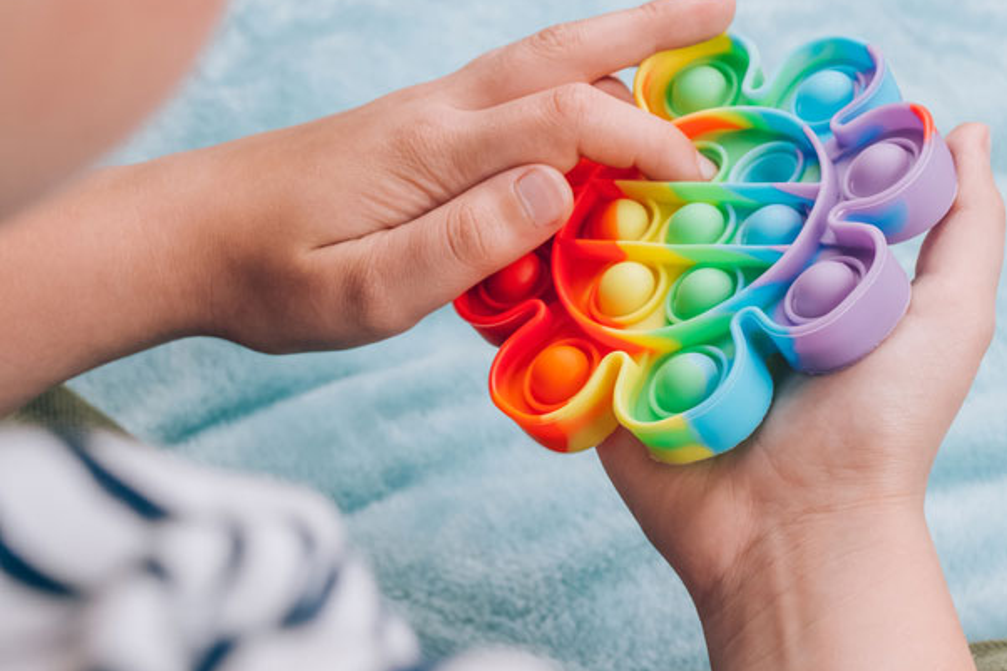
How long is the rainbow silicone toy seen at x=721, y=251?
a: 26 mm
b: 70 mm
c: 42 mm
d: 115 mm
d
